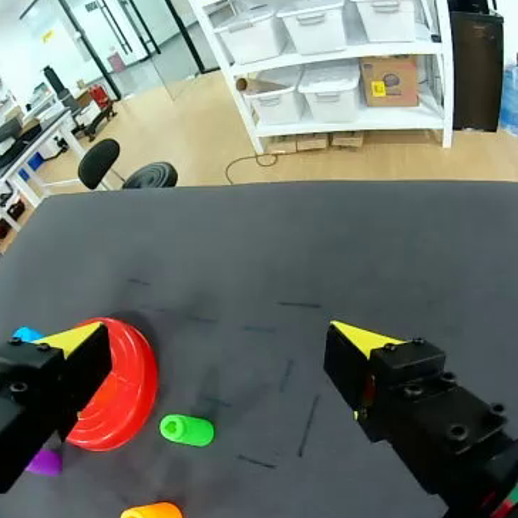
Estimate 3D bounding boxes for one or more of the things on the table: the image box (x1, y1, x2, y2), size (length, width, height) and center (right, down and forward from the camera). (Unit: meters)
1. green plastic cylinder: [159, 414, 215, 447], [0.027, 0.027, 0.051], [-0.054, 0.153, 0.230] m

